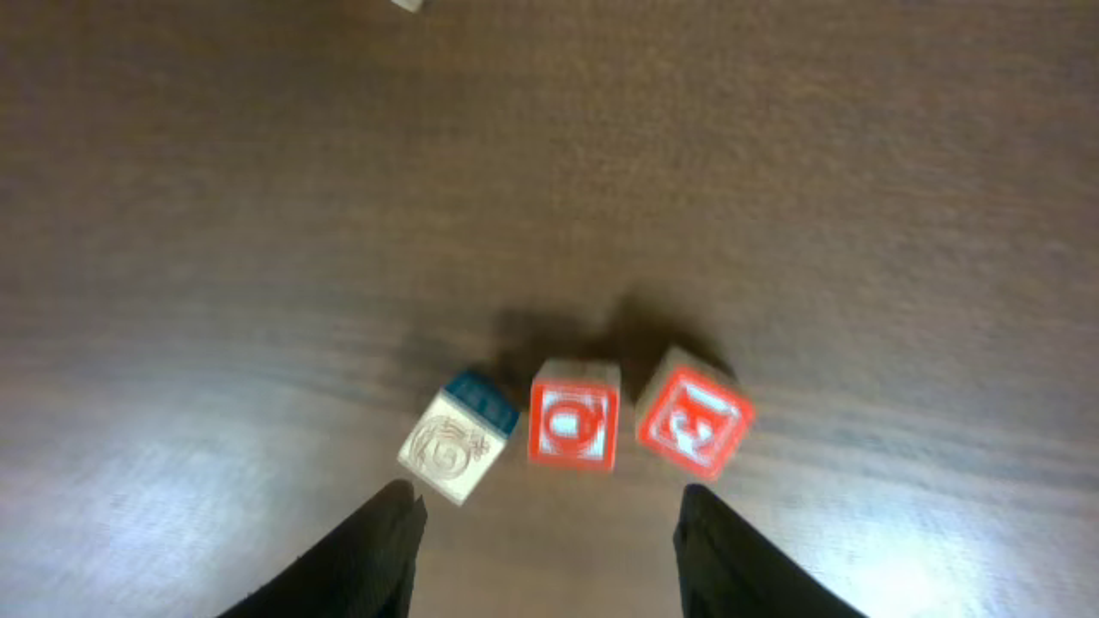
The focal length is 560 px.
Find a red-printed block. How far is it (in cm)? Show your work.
Pixel: (574, 393)
Edge pixels: (530, 411), (618, 418)
Apparent span = √((618 − 530)² + (418 − 411)²) = 88 px
Physical span ≈ 2.9 cm
Distance from the camera = focal length × physical span / apparent span = 560 × 2.9 / 88 = 18.5 cm
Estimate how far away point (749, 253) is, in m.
0.20
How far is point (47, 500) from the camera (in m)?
0.27
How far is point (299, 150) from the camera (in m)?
0.22
